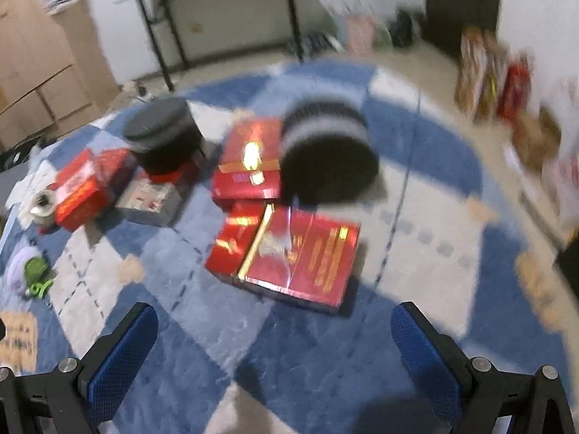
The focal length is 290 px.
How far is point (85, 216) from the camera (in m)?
0.279
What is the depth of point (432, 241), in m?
0.219
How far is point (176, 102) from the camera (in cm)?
28.1
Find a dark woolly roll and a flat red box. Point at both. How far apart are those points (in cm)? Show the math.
Dark woolly roll: pixel (330, 157), depth ≈ 22.1 cm
Flat red box: pixel (303, 263), depth ≈ 19.8 cm
Difference in the image plane ≈ 8.4 cm
Depth difference = 22.1 - 19.8 = 2.3 cm
Distance = √(difference in the image plane² + depth difference²) = √(8.4² + 2.3²) = 8.7 cm
